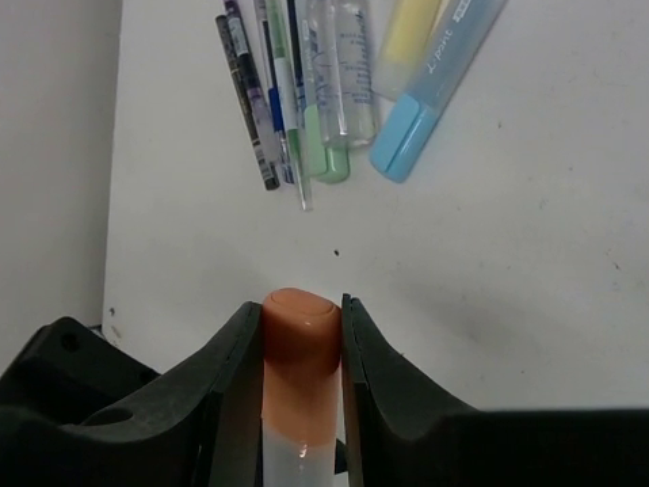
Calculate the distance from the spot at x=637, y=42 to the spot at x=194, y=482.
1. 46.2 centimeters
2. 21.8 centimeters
2
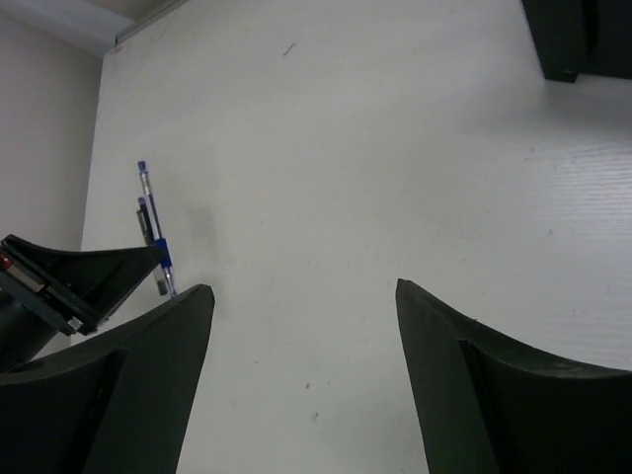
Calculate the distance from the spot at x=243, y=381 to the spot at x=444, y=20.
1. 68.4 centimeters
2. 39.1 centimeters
2
